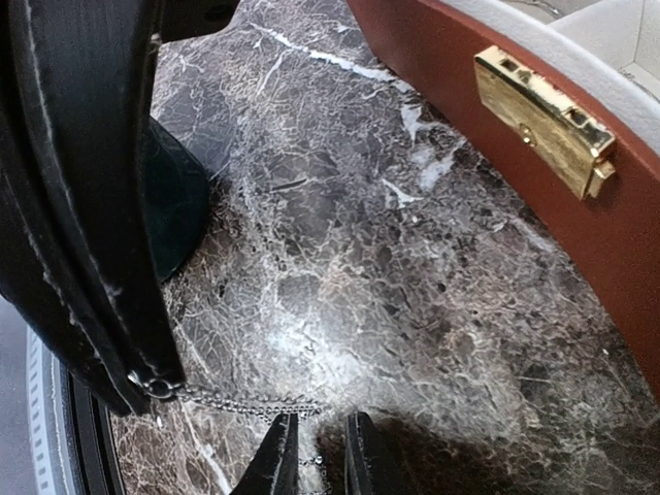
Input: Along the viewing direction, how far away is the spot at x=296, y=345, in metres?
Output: I'd estimate 0.119 m.
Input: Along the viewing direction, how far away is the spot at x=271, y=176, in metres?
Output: I'd estimate 0.157 m.
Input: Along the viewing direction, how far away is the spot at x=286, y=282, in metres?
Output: I'd estimate 0.131 m.
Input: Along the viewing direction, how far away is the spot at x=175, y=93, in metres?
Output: I'd estimate 0.255 m.
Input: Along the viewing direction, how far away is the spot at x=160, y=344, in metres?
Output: I'd estimate 0.043 m.
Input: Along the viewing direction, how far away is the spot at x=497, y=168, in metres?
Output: I'd estimate 0.106 m.
